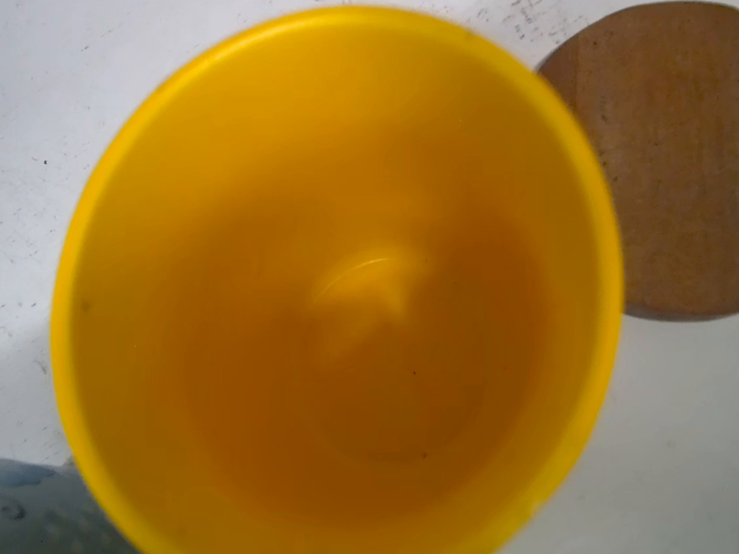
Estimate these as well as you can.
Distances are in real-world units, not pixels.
A straight line from point 245,78 to point 96,494 would be 6.2cm long.
Point 638,14 has a depth from the camera of 16.8cm.
Point 142,29 sits 22.9cm from the camera.
Point 245,78 has a depth from the camera of 7.5cm.
